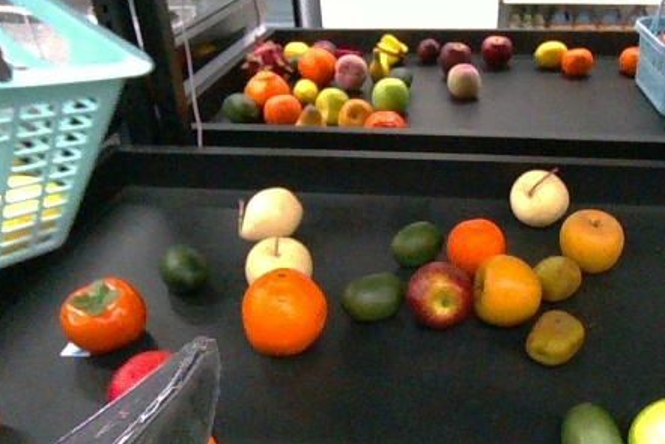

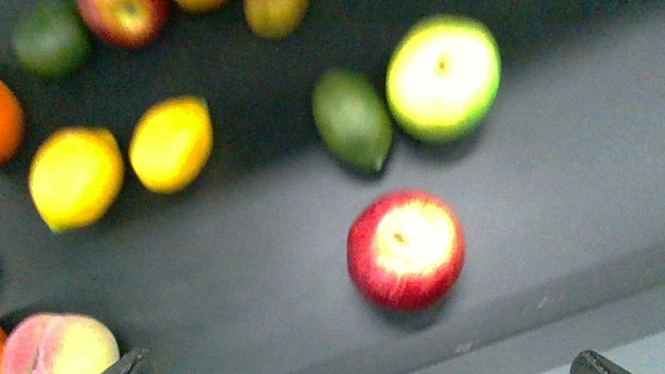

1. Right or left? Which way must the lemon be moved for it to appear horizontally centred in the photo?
right
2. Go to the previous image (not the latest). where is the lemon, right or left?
right
